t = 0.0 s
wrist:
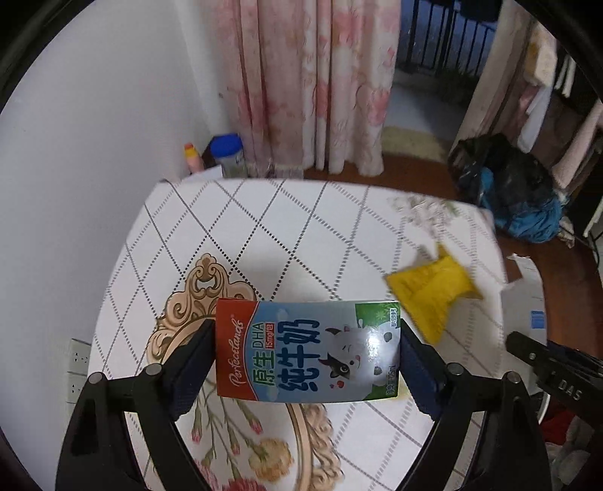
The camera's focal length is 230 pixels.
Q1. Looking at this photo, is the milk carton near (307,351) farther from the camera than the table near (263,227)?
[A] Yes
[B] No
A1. [B] No

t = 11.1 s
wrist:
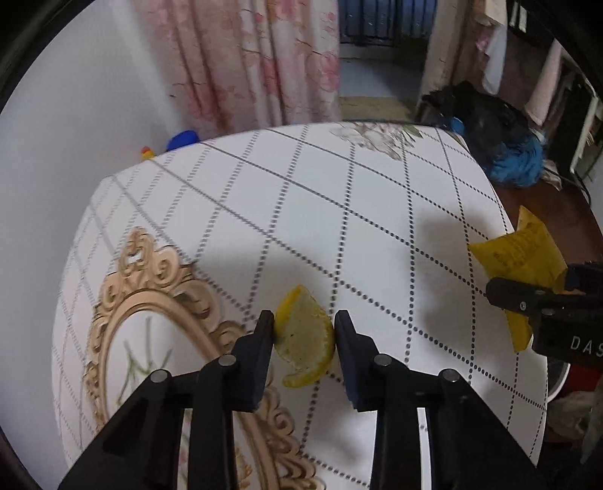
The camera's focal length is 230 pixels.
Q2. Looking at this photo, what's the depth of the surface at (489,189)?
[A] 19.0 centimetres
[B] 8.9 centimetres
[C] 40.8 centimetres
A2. [A] 19.0 centimetres

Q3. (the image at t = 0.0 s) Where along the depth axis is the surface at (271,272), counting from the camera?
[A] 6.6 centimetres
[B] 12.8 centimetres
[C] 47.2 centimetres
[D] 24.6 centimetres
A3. [D] 24.6 centimetres

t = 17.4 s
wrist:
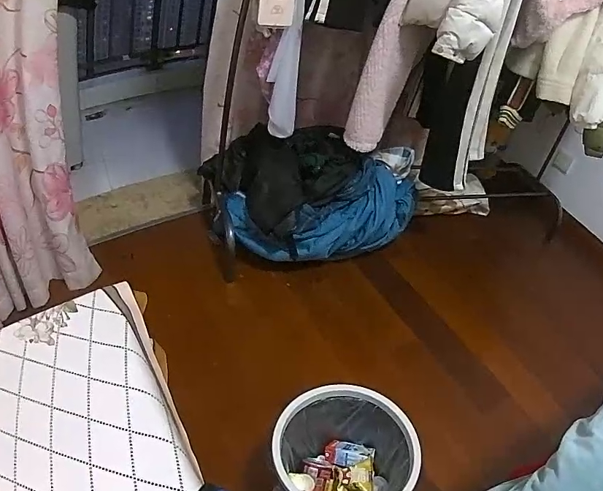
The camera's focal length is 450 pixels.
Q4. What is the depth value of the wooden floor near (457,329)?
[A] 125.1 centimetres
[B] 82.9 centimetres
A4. [A] 125.1 centimetres

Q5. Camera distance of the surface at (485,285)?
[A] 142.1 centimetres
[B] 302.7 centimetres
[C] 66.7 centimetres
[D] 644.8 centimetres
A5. [A] 142.1 centimetres

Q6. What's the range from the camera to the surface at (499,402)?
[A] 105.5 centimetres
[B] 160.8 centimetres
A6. [A] 105.5 centimetres

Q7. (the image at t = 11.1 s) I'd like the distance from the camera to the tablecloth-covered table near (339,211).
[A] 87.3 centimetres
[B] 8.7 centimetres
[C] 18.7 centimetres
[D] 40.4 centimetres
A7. [C] 18.7 centimetres

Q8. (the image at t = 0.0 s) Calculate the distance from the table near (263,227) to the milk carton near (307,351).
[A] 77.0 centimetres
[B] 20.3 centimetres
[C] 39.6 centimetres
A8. [B] 20.3 centimetres

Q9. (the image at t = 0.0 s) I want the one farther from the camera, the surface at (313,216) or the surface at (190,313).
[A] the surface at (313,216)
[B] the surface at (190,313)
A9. [A] the surface at (313,216)

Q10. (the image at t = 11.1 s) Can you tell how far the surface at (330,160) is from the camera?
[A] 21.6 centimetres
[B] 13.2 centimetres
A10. [A] 21.6 centimetres

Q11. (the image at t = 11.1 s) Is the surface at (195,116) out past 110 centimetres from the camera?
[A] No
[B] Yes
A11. [A] No

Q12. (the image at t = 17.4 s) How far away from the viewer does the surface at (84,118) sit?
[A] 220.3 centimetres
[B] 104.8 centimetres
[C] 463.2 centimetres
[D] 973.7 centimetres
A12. [A] 220.3 centimetres

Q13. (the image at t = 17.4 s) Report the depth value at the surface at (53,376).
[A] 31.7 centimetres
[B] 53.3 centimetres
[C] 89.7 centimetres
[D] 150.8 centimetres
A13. [B] 53.3 centimetres

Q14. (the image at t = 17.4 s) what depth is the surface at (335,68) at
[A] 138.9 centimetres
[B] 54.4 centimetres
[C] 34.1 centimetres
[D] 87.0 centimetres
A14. [A] 138.9 centimetres

